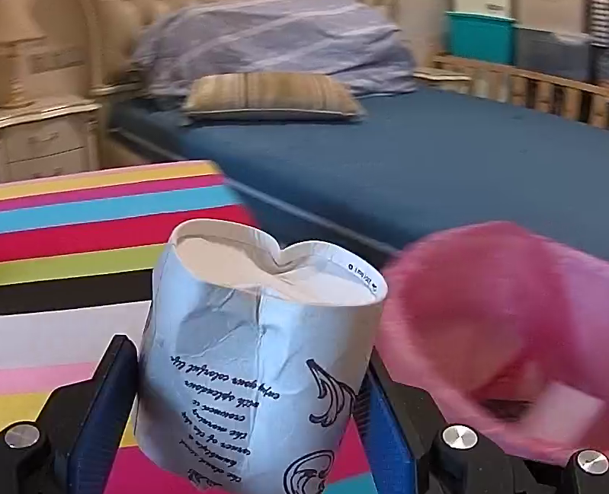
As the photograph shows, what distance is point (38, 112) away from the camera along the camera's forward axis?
4.930 feet

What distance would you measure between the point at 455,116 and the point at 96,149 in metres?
1.38

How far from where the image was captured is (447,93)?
217.4 centimetres

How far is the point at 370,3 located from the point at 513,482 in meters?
2.96

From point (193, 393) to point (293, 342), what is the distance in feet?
0.08

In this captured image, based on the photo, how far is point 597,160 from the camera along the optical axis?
46.96 inches

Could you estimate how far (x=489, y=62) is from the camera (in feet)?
9.66

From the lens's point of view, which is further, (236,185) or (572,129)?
(572,129)

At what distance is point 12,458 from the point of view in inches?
2.46

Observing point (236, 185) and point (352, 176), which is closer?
point (352, 176)

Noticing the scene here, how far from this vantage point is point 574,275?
0.33 meters

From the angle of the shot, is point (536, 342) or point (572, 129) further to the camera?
point (572, 129)

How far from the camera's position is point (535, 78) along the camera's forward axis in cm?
269.0

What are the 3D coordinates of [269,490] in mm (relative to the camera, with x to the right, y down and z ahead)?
(-6, 55, 96)

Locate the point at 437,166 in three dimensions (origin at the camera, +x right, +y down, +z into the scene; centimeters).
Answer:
(30.5, -17.9, 102.7)

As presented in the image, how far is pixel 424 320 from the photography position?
1.029ft

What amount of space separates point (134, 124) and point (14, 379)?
5.154 ft
